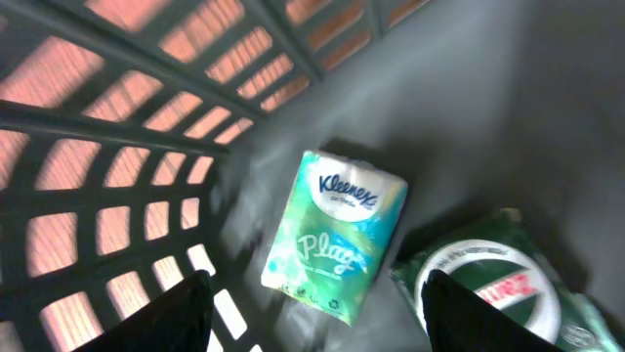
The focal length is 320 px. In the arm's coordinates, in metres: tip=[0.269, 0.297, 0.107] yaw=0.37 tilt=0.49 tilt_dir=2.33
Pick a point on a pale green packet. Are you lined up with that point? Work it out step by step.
Pale green packet: at (346, 199)
Going straight down, the gripper lands at: (337, 246)
Error right in the image ≈ 0.004 m
Error up in the image ≈ 0.022 m
Image right, in the arm's axes = (cos(yaw), sin(yaw)) = (cos(0.37), sin(0.37)) = (0.932, 0.362)
Image up, in the arm's axes = (-sin(yaw), cos(yaw)) = (-0.362, 0.932)
Move = error right × image right + error up × image up = 0.004 × (0.932, 0.362) + 0.022 × (-0.362, 0.932) = (-0.004, 0.022) m
New position = tip + move = (0.269, 0.297) + (-0.004, 0.022) = (0.265, 0.319) m
Distance to move = √((-0.004)² + 0.022²) = 0.022 m
Lined up (within 0.02 m)? 0.022 ≥ 0.02, so no
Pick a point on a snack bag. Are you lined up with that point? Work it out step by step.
Snack bag: at (486, 254)
Going straight down, the gripper lands at: (337, 246)
Error right in the image ≈ 0.068 m
Error up in the image ≈ -0.002 m
Image right, in the arm's axes = (cos(yaw), sin(yaw)) = (cos(0.37), sin(0.37)) = (0.932, 0.362)
Image up, in the arm's axes = (-sin(yaw), cos(yaw)) = (-0.362, 0.932)
Move = error right × image right + error up × image up = 0.068 × (0.932, 0.362) + (-0.002) × (-0.362, 0.932) = (0.064, 0.023) m
New position = tip + move = (0.269, 0.297) + (0.064, 0.023) = (0.333, 0.320) m
Distance to move = √(0.064² + 0.023²) = 0.068 m
Lined up (within 0.02 m)? 0.068 ≥ 0.02, so no
